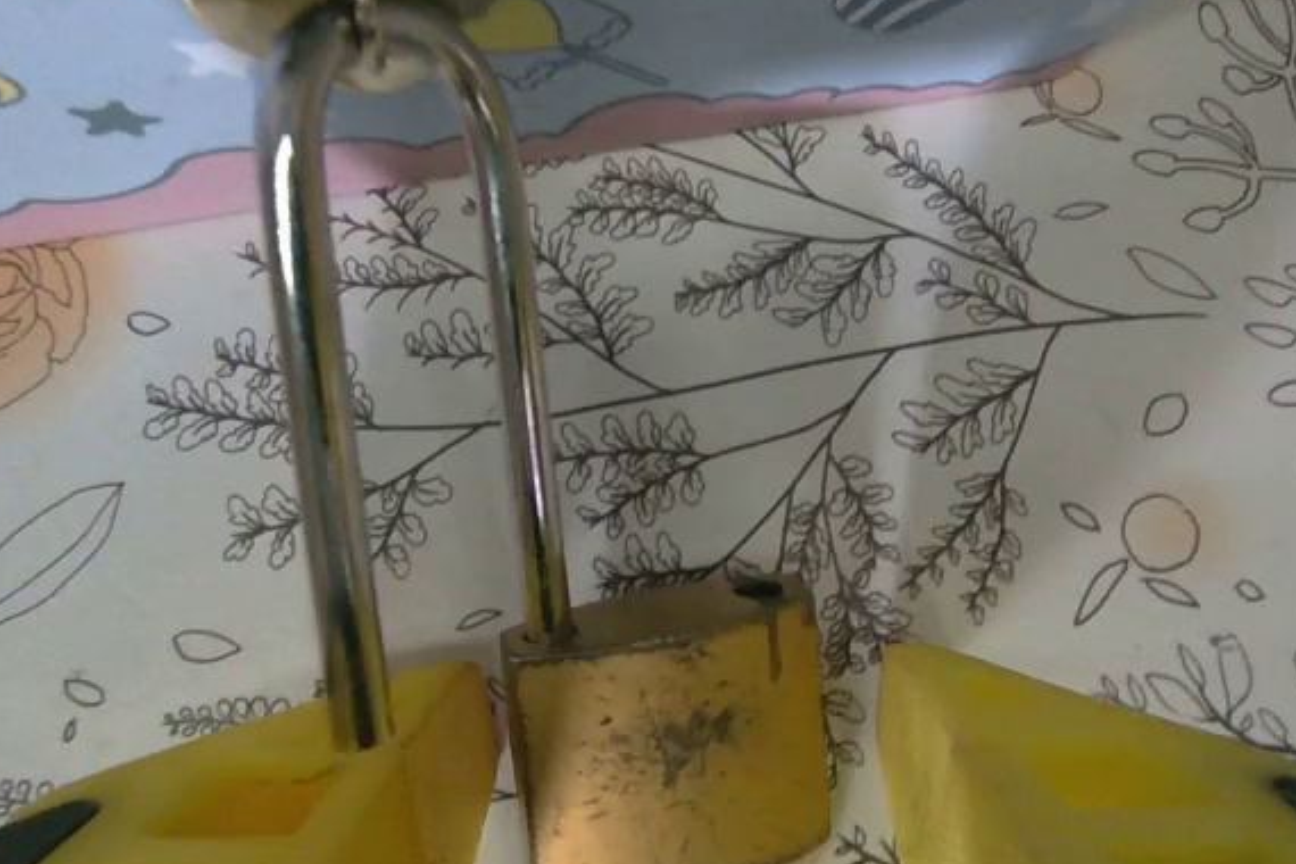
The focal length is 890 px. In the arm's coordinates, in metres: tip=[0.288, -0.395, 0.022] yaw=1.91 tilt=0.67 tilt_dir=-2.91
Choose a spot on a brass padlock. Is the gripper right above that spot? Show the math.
Brass padlock: at (667, 746)
Going straight down, the gripper lands at: (679, 696)
Offset right in the image ≈ -0.003 m
Offset up in the image ≈ -0.002 m
Image right, in the arm's axes = (cos(yaw), sin(yaw)) = (cos(1.91), sin(1.91)) = (-0.333, 0.943)
Image up, in the arm's axes = (-sin(yaw), cos(yaw)) = (-0.943, -0.333)
Move = offset right · image right + offset up · image up = -0.003 · (-0.333, 0.943) + (-0.002) · (-0.943, -0.333) = (0.003, -0.002) m
New position = tip + move = (0.288, -0.395) + (0.003, -0.002) = (0.291, -0.397) m
Distance to move = √(0.003² + (-0.002)²) = 0.004 m
Lined up (within 0.02 m)? 0.004 < 0.02, so yes
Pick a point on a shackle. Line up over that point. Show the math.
Shackle: at (319, 394)
Going straight down, the gripper lands at: (679, 696)
Offset right in the image ≈ -0.028 m
Offset up in the image ≈ 0.026 m
Image right, in the arm's axes = (cos(yaw), sin(yaw)) = (cos(1.91), sin(1.91)) = (-0.333, 0.943)
Image up, in the arm's axes = (-sin(yaw), cos(yaw)) = (-0.943, -0.333)
Move = offset right · image right + offset up · image up = -0.028 · (-0.333, 0.943) + 0.026 · (-0.943, -0.333) = (-0.015, -0.035) m
New position = tip + move = (0.288, -0.395) + (-0.015, -0.035) = (0.273, -0.430) m
Distance to move = √((-0.015)² + (-0.035)²) = 0.038 m
Lined up already (within 0.02 m)? 0.038 ≥ 0.02, so no
